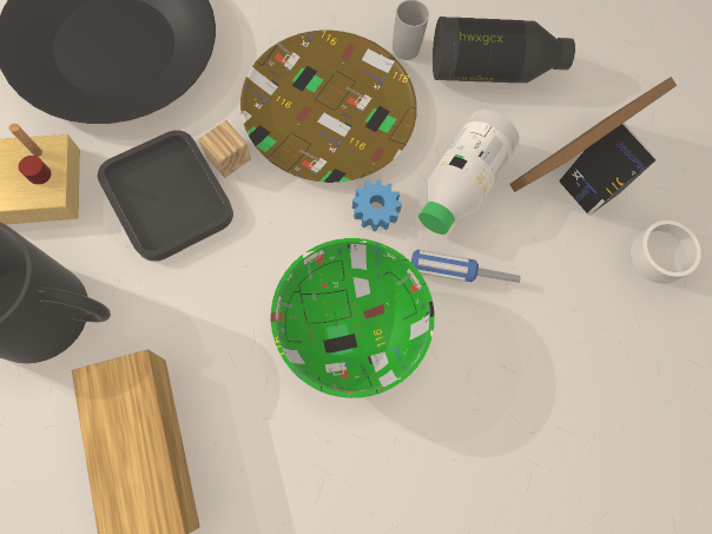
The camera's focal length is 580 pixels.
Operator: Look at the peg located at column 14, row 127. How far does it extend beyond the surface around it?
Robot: 4.0 centimeters
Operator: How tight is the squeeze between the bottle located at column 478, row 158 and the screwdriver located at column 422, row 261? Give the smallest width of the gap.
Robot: 1.7 centimeters
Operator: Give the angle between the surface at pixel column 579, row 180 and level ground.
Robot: 90 deg
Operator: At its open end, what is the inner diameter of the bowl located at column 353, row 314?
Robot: 12.1 centimeters
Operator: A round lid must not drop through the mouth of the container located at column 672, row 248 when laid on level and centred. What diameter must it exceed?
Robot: 4.7 centimeters
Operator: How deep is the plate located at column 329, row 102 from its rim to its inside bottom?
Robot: 0.9 centimeters
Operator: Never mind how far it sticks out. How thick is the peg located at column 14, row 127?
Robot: 0.8 centimeters
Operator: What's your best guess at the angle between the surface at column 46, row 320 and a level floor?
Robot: 90 deg
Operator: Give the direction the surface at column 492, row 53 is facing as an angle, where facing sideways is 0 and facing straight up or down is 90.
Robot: 46 deg
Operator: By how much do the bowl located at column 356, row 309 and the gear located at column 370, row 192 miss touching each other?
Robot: 4.4 centimeters
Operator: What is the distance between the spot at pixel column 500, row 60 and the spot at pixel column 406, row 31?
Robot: 9.5 centimeters
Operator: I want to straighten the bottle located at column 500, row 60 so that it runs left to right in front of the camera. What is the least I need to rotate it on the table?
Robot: 0 deg
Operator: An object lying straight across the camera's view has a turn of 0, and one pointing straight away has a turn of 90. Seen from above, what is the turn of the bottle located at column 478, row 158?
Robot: 57 deg
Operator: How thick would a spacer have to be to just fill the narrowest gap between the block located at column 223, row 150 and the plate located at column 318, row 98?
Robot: 0.8 centimeters
